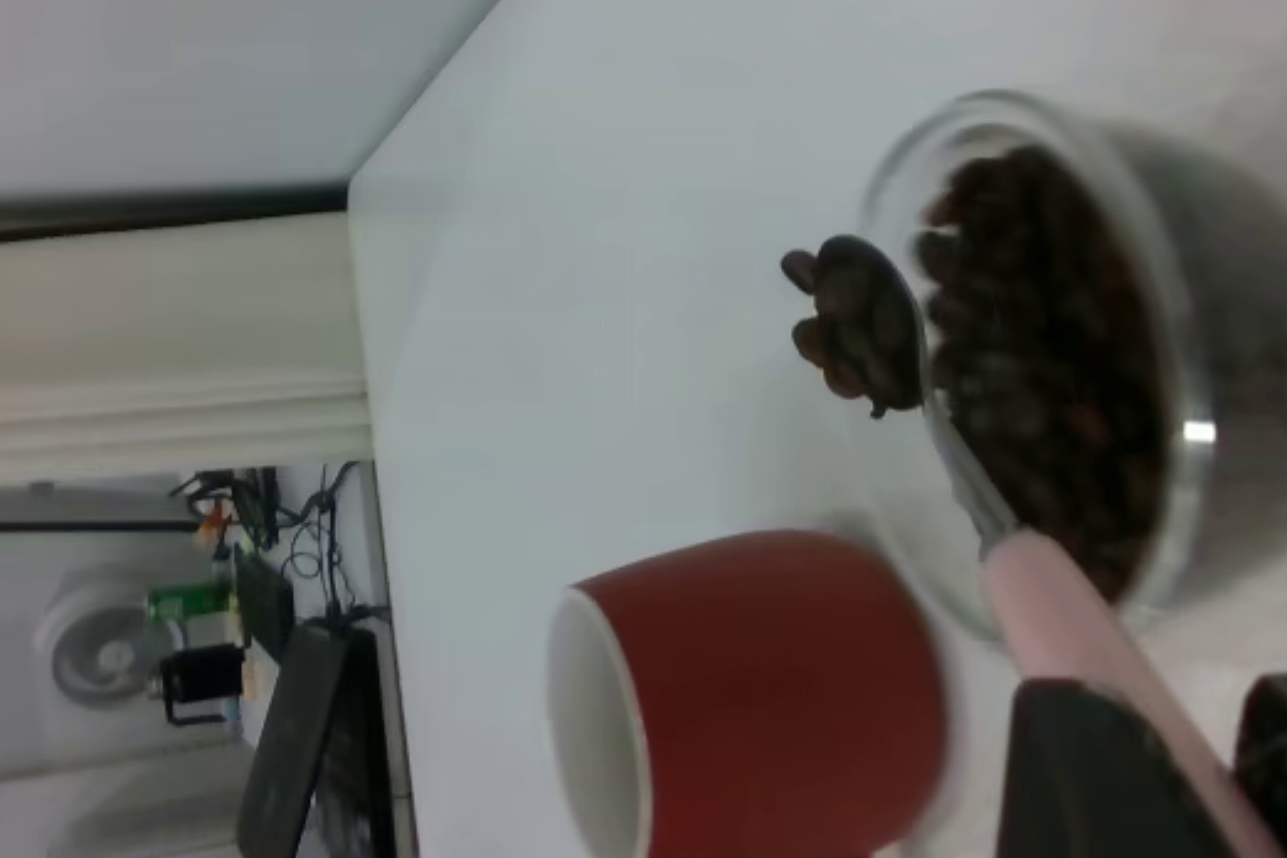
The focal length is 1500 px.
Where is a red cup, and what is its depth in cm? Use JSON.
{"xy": [748, 716], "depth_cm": 37.1}
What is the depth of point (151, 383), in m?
0.987
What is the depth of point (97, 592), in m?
3.036
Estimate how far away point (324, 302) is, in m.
1.032
